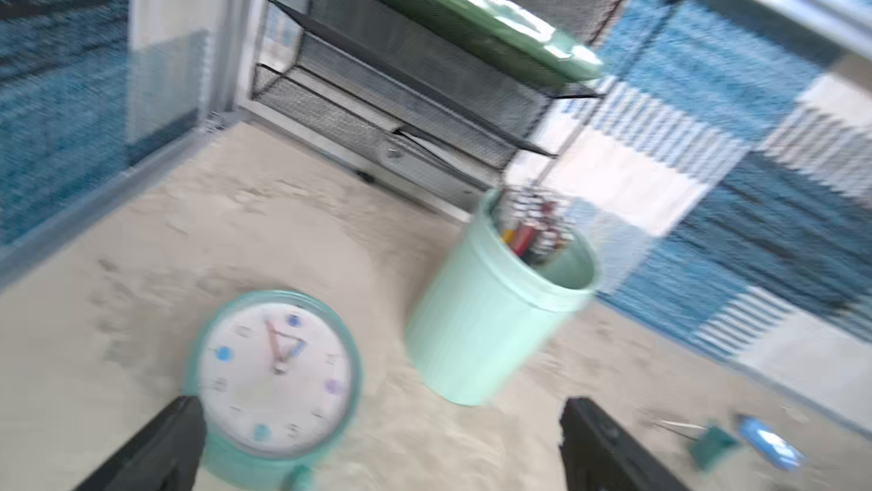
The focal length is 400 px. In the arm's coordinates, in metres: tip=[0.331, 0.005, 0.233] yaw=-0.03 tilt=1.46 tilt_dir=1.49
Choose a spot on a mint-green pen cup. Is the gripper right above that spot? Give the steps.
Mint-green pen cup: pixel (494, 306)
Going straight down, the gripper lands: below the image
Error right in the image ≈ 0.126 m
Error up in the image ≈ 0.149 m
Image right, in the arm's axes = (cos(yaw), sin(yaw)) = (cos(-0.03), sin(-0.03)) = (1.000, -0.030)
Image up, in the arm's axes = (-sin(yaw), cos(yaw)) = (0.030, 1.000)
Move = error right × image right + error up × image up = 0.126 × (1.000, -0.030) + 0.149 × (0.030, 1.000) = (0.130, 0.145) m
New position = tip + move = (0.331, 0.005) + (0.130, 0.145) = (0.461, 0.150) m
Distance to move = √(0.130² + 0.145²) = 0.195 m
Lined up (within 0.02 m)? 0.195 ≥ 0.02, so no
